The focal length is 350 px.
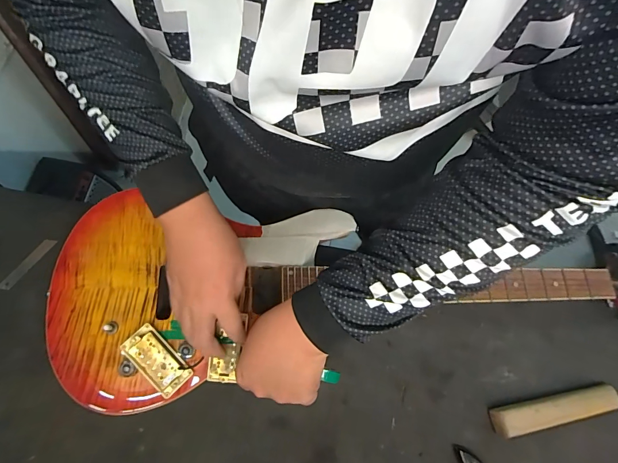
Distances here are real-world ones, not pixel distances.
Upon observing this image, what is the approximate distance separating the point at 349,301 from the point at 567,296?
41.1 centimetres

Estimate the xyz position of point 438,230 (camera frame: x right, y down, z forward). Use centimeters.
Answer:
(10.0, -0.1, 28.3)

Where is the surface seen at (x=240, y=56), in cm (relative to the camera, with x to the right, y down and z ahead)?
(-4.4, -11.1, 21.9)

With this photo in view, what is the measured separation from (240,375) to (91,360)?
0.754ft

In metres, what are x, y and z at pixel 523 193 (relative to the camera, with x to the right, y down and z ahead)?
(0.147, -0.027, 0.256)

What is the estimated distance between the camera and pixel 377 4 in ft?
0.589

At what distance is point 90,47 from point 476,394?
641mm

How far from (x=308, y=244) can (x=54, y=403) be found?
425 mm

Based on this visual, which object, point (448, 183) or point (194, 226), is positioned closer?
point (448, 183)

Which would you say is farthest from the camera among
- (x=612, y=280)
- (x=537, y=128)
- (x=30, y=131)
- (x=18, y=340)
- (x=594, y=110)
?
(x=30, y=131)

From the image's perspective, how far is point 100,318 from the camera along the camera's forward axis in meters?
0.464

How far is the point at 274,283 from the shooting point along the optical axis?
0.519m

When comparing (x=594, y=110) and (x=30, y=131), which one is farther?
(x=30, y=131)

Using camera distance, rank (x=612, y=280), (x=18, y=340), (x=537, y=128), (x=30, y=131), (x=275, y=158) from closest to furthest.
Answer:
(x=537, y=128) < (x=275, y=158) < (x=18, y=340) < (x=612, y=280) < (x=30, y=131)

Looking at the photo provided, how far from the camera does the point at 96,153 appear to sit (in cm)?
127.9

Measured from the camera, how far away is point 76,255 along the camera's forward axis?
494 mm

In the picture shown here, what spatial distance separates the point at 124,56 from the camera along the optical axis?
0.329 meters

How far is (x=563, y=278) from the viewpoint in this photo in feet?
1.800

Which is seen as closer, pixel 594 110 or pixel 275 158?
pixel 594 110

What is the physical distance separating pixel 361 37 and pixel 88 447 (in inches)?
23.10

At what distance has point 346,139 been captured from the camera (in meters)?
0.274

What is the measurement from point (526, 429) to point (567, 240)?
1.211ft

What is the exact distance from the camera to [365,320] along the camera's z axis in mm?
313
